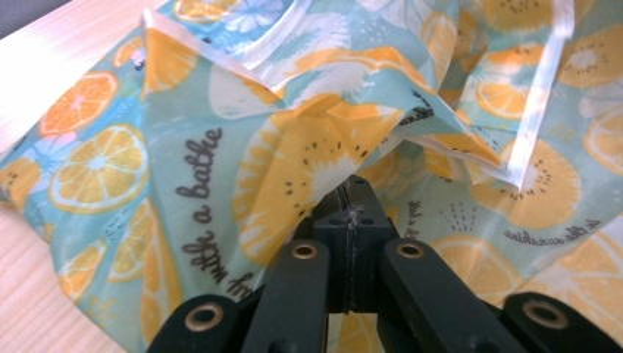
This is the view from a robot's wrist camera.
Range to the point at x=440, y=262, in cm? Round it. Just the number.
7
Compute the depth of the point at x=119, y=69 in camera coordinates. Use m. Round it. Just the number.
0.20
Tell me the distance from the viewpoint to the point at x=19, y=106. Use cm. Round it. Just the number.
26
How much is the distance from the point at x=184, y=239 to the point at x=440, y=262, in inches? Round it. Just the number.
2
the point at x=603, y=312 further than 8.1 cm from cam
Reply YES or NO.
YES
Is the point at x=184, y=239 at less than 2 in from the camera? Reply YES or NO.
NO
